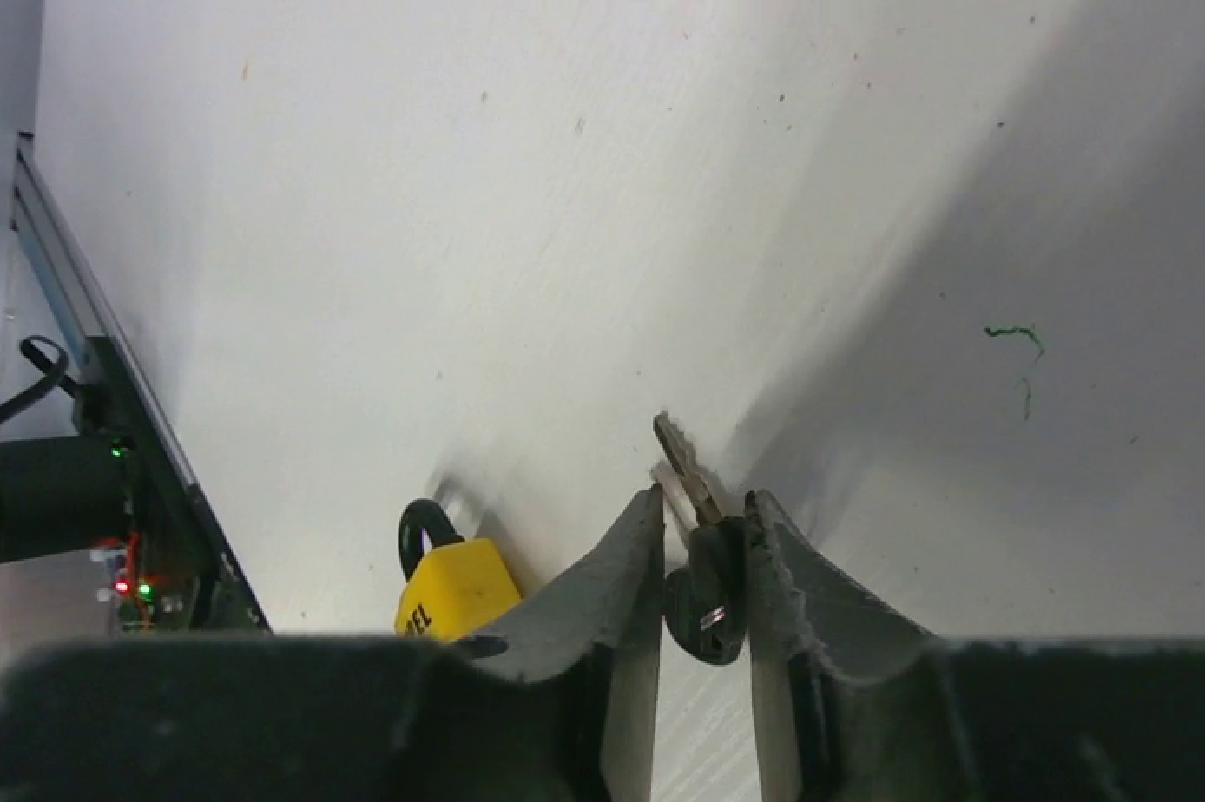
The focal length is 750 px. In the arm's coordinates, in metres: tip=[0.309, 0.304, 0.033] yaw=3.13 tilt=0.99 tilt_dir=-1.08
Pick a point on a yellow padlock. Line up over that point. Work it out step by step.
Yellow padlock: pixel (462, 591)
Spot straight below the gripper: (770, 487)
Error right in the picture: about -0.090 m
Error up in the picture: about -0.035 m
Picture right, in the arm's axes = (cos(yaw), sin(yaw)) = (cos(3.13), sin(3.13)) = (-1.000, 0.012)
Picture up, in the arm's axes = (-sin(yaw), cos(yaw)) = (-0.012, -1.000)
Move = error right * picture right + error up * picture up = -0.090 * (-1.000, 0.012) + (-0.035) * (-0.012, -1.000) = (0.090, 0.034) m
Target = tip + move = (0.309, 0.304) + (0.090, 0.034) = (0.399, 0.338) m
Length of the move = sqrt(0.090^2 + 0.034^2) = 0.096 m
Lined up to begin with (within 0.02 m)? 0.096 >= 0.02, so no
